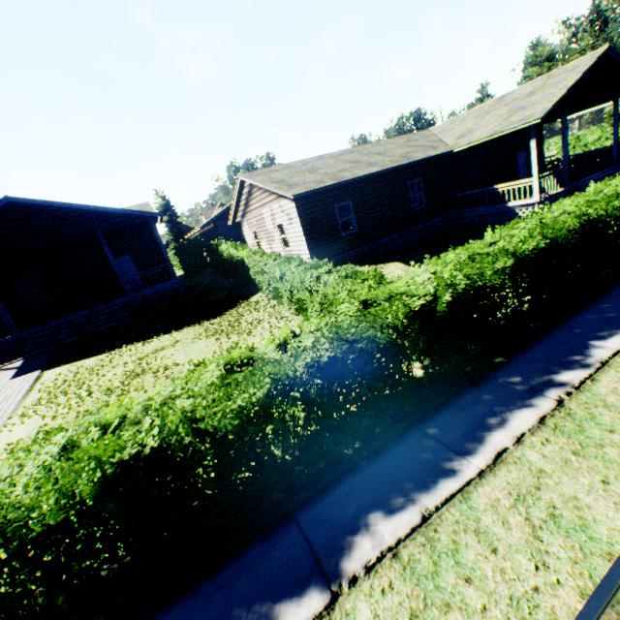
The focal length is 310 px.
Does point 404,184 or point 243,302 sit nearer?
point 243,302

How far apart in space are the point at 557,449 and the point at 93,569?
219 inches

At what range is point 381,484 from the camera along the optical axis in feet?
13.5

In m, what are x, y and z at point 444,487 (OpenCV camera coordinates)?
(1.65, 2.19, 3.82)

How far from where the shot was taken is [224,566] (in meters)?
3.70

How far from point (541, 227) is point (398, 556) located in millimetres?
7103

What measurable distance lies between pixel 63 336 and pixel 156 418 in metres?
14.6

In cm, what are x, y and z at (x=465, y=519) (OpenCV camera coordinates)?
(171, 230, 340)

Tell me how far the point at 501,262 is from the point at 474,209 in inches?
550

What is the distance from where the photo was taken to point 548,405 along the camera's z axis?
4.53 meters

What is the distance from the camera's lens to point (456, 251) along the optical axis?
6344 mm

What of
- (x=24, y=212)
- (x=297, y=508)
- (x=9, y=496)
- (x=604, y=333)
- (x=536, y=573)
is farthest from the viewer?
(x=24, y=212)

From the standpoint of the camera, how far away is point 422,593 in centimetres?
291

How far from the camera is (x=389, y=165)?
612 inches

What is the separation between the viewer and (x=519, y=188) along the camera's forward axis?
21.0 meters

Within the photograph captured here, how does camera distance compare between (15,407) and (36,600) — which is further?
(15,407)

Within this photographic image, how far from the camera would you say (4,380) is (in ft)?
39.2

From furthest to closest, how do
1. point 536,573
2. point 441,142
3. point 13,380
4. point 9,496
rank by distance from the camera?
point 441,142 → point 13,380 → point 9,496 → point 536,573

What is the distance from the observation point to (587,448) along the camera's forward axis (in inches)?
148

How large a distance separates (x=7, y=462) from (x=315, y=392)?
394 centimetres

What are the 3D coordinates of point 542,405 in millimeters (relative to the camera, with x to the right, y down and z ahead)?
(3415, 1404, 4562)

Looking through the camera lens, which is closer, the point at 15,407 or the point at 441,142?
the point at 15,407

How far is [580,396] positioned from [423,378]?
2140 millimetres
